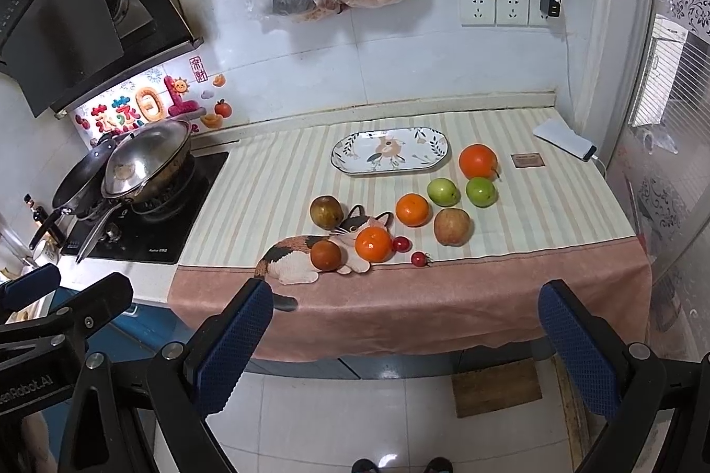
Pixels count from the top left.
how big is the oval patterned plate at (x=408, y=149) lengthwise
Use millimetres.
284 mm.
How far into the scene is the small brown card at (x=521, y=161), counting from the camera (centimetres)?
72.7 cm.
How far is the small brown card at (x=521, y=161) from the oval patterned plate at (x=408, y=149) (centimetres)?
27.5 cm.
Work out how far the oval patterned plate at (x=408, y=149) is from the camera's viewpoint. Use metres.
0.785 m.
